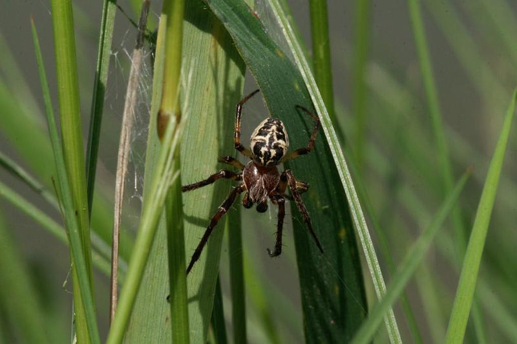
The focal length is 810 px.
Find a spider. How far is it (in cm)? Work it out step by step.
Location: (260, 176)
Opposite edges: (187, 273), (295, 105)
Size in pixels = √((295 - 187)² + (273 - 105)²) = 200 px
Actual size ≈ 2.4 cm
Depth = focal length · actual size / size in pixels = 810 · 2.4 / 200 = 9.7 cm
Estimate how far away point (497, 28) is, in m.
0.109
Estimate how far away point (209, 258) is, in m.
0.074
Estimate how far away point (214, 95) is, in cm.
7.2
